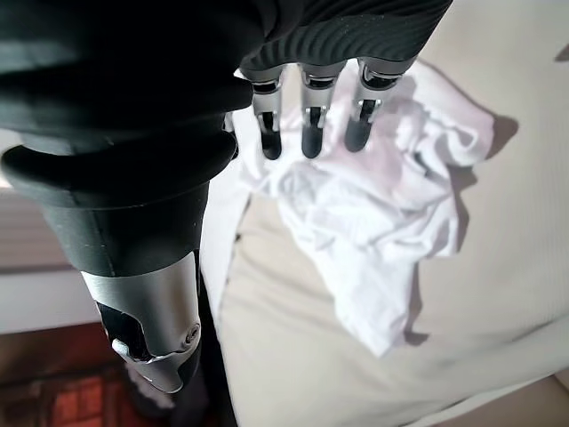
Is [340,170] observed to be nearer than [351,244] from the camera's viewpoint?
Yes

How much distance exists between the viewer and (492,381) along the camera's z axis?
30.3cm

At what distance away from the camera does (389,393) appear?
1.164ft

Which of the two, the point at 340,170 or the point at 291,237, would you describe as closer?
the point at 340,170

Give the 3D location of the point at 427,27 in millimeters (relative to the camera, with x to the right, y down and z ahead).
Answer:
(44, -57, 79)

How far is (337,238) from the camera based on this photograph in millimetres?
308

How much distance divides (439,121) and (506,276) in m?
0.137

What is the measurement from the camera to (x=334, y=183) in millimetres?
274

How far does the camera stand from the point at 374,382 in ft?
1.177

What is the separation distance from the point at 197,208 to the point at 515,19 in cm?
27.0

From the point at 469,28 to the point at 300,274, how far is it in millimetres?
323

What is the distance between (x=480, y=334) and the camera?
0.846ft

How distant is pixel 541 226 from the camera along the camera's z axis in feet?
0.677

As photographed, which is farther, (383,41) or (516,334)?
(516,334)

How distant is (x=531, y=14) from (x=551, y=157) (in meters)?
0.098

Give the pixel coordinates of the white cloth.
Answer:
[356, 205]

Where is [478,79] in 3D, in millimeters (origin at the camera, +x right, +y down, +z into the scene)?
(158, -114, 215)

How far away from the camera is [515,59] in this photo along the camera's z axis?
19.6cm
